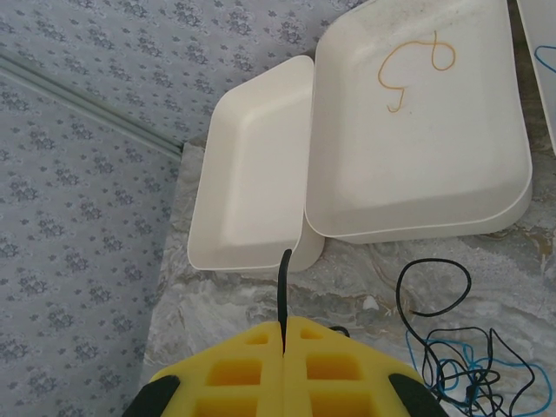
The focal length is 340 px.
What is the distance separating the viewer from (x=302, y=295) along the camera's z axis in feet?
1.68

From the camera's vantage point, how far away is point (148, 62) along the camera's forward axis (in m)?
0.66

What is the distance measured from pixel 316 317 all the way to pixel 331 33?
444 millimetres

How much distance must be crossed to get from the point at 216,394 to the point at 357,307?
0.42 meters

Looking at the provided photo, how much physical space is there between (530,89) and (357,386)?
46.1 cm

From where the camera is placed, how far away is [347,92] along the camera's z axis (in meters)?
0.57

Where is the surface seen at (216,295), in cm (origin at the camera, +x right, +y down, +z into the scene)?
(-11.7, 16.3, 63.5)

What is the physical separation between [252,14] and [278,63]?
4.44 inches

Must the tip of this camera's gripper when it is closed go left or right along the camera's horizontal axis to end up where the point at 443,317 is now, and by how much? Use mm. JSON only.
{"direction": "right", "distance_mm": 184}

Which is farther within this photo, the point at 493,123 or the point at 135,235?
the point at 135,235

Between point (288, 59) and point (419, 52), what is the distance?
23.4 centimetres

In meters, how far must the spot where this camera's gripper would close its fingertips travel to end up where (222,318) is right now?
0.55

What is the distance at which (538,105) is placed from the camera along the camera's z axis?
38.1cm

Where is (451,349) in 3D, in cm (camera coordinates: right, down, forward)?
(18.7, 15.3, 36.5)

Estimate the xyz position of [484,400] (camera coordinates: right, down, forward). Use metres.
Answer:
(0.203, 0.190, 0.333)

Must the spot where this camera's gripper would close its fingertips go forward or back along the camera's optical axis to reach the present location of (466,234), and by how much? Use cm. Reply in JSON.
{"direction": "forward", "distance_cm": 28.0}

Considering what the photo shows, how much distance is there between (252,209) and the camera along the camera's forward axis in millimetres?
640

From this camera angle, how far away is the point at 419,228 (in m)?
0.35

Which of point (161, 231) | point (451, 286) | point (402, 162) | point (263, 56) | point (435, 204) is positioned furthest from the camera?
point (161, 231)

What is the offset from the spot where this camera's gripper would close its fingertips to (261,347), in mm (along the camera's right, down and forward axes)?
(-5, -5, -18)

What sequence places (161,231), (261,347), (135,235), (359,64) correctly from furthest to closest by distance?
(161,231) → (135,235) → (359,64) → (261,347)

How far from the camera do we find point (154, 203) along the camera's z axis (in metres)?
0.88

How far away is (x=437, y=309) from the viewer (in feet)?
1.27

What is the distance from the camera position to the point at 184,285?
0.71 meters

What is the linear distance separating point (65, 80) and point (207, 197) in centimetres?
42.2

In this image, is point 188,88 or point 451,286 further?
point 188,88

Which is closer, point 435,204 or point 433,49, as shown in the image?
point 435,204
